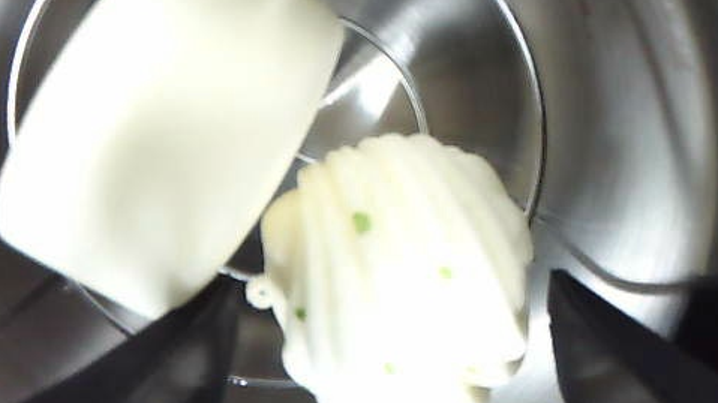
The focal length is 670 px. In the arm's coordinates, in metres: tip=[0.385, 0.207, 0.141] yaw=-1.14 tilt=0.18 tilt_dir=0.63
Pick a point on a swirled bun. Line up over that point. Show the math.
Swirled bun: at (403, 285)
Going straight down, the gripper lands at: (396, 295)
Offset right in the image ≈ 0.001 m
Offset up in the image ≈ 0.005 m
Image right, in the arm's axes = (cos(yaw), sin(yaw)) = (cos(-1.14), sin(-1.14)) = (0.418, -0.909)
Image up, in the arm's axes = (-sin(yaw), cos(yaw)) = (0.909, 0.418)
Move = offset right × image right + offset up × image up = 0.001 × (0.418, -0.909) + 0.005 × (0.909, 0.418) = (0.005, 0.001) m
Goal = tip + move = (0.385, 0.207) + (0.005, 0.001) = (0.390, 0.208) m
Distance to move = √(0.005² + 0.001²) = 0.005 m
Lined up before moving (within 0.02 m)? 0.005 < 0.02, so yes
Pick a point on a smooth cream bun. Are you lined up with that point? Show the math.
Smooth cream bun: at (162, 158)
Going straight down, the gripper lands at: (396, 295)
Offset right in the image ≈ -0.034 m
Offset up in the image ≈ 0.029 m
Image right, in the arm's axes = (cos(yaw), sin(yaw)) = (cos(-1.14), sin(-1.14)) = (0.418, -0.909)
Image up, in the arm's axes = (-sin(yaw), cos(yaw)) = (0.909, 0.418)
Move = offset right × image right + offset up × image up = -0.034 × (0.418, -0.909) + 0.029 × (0.909, 0.418) = (0.012, 0.043) m
Goal = tip + move = (0.385, 0.207) + (0.012, 0.043) = (0.397, 0.250) m
Distance to move = √(0.012² + 0.043²) = 0.045 m
Lined up (within 0.02 m)? 0.045 ≥ 0.02, so no
